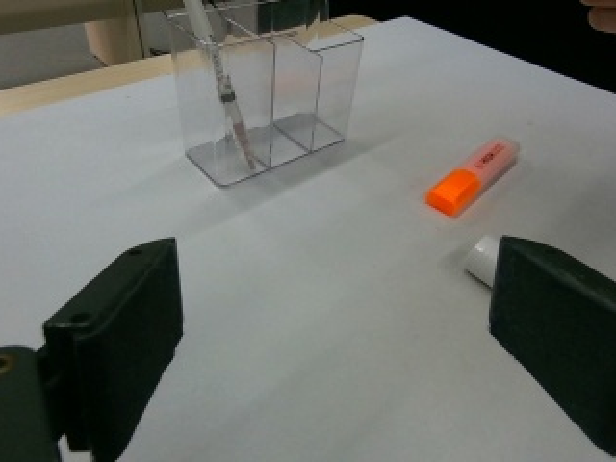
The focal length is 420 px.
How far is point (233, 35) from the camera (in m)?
0.289
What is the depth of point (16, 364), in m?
0.060
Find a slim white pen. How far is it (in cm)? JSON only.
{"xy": [201, 24], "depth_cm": 25.6}
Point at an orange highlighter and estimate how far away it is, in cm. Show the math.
Position in the image: (449, 197)
Opposite edges: (463, 162), (486, 189)
Span in pixels = √((486 − 463)² + (189 − 162)²) = 35 px
Real span ≈ 2.7 cm
Distance = focal length × real span / span in pixels = 420 × 2.7 / 35 = 32.4 cm
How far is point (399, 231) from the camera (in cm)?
28.8
